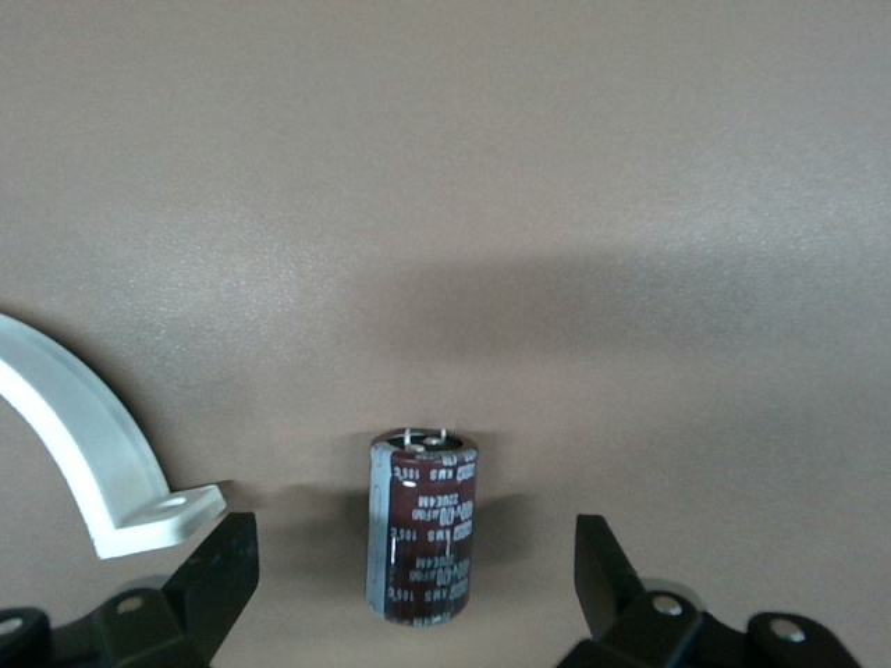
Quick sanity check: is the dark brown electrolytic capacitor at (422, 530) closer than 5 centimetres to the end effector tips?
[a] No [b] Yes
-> [b]
